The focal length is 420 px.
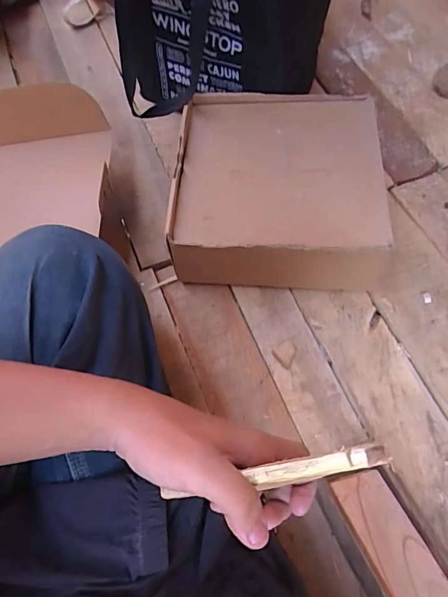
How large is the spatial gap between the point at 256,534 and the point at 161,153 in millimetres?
611

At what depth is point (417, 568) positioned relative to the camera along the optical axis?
1.245 feet

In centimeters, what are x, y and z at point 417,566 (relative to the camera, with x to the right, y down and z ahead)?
(17.4, 24.1, 38.1)

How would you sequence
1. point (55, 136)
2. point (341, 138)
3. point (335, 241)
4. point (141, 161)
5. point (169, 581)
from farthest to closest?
point (141, 161), point (55, 136), point (341, 138), point (335, 241), point (169, 581)

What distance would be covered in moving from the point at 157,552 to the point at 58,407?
13.0 cm

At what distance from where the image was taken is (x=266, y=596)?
0.310 metres

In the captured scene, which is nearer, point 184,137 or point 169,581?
point 169,581

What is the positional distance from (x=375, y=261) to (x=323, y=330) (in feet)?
0.357

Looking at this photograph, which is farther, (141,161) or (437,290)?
(141,161)

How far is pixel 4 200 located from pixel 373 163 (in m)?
0.503

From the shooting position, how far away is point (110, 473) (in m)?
0.300

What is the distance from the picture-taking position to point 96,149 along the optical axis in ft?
1.839

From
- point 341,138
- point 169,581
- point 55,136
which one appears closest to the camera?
point 169,581

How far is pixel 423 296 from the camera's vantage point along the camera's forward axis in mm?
557

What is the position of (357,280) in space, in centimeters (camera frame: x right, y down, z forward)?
(16.7, -2.3, 53.1)

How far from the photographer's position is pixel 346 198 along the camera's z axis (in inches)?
20.05

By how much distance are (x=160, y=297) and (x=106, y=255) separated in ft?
0.730

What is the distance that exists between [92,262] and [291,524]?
1.130 feet

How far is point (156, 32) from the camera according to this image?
2.015ft

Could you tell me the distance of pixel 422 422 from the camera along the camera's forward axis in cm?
49.0

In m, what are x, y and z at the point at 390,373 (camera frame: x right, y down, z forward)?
(0.203, 0.091, 0.517)

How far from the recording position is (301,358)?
527 mm

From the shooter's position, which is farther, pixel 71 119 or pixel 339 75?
pixel 339 75
